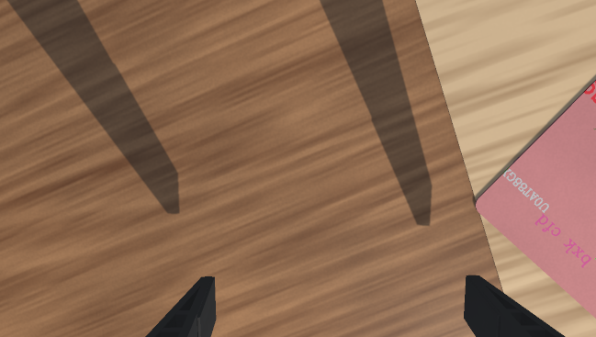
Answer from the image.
Looking through the camera, the surface at column 407, row 170 is about 168 mm away.
The scene depth at the surface at column 51, row 104 is 167 mm.
The distance between the lens and the surface at column 381, row 243 is 173 mm.
Looking through the camera, the surface at column 547, row 48 is about 159 mm away.
Measured from the camera, the surface at column 234, row 108 is 166 mm away.
